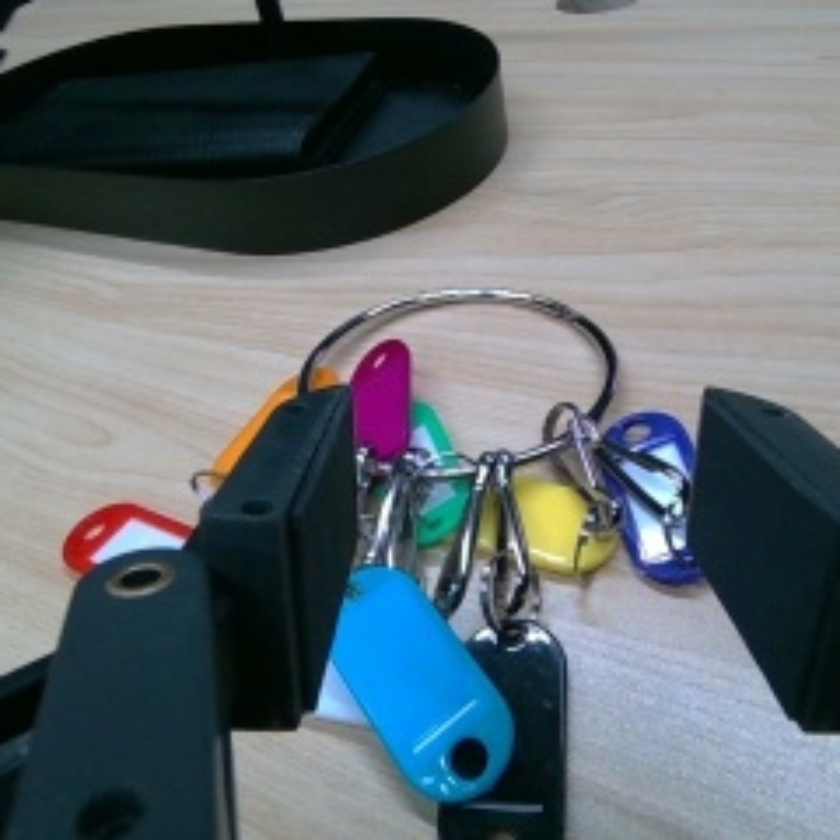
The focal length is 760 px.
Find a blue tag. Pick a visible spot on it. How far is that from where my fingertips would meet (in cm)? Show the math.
Where the fingertips would meet: at (524, 464), depth ~ 11.2 cm
Blue tag: at (425, 694), depth ~ 13.6 cm
Ahead = object depth - fingertip depth = 13.6 - 11.2 = 2.4 cm
Right of the fingertips ~ -1.6 cm
Down from the fingertips ~ 4.3 cm
Total distance = sqrt(ahead**2 + right**2 + down**2) = sqrt(2.4**2 + (-1.6)**2 + 4.3**2) = 5.2 cm
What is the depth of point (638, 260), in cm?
24.3
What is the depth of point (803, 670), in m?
0.08
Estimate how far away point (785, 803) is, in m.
0.13
